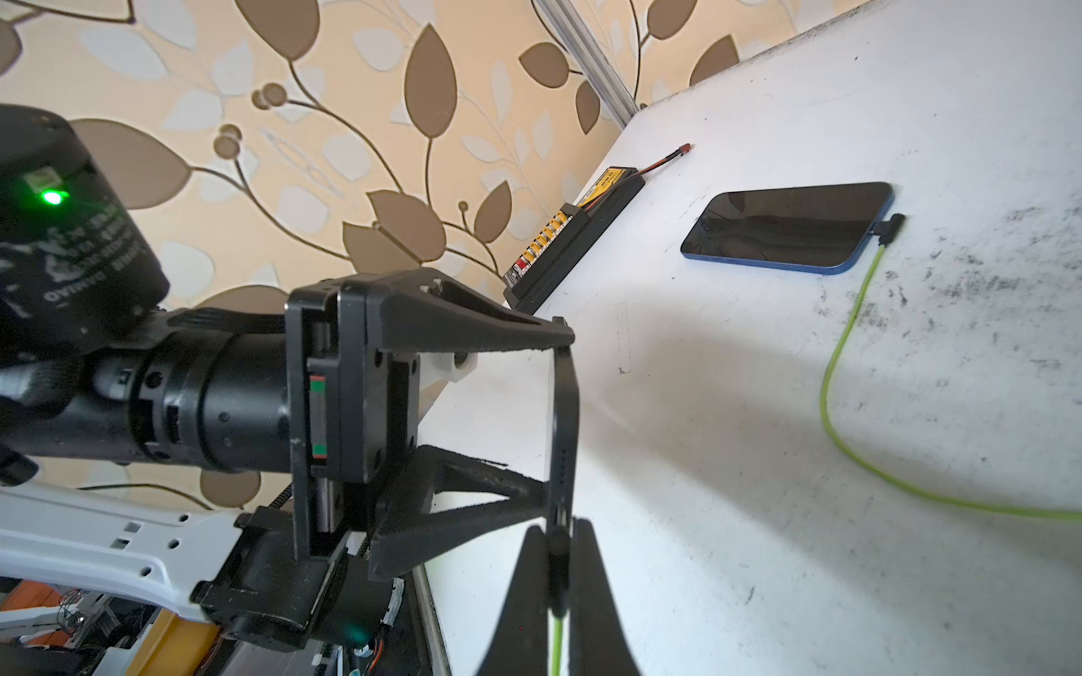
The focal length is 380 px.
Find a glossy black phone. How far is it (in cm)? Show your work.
Pixel: (790, 228)
Endpoints: (684, 239), (872, 226)
Apparent size = sqrt((872 - 684)^2 + (239 - 226)^2) = 188 px
Physical size: about 14.8 cm
Distance from the camera = focal length * physical size / apparent size = 380 * 14.8 / 188 = 29.9 cm
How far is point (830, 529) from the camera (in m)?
0.180
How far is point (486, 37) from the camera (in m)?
0.633
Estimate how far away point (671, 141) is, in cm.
54.6
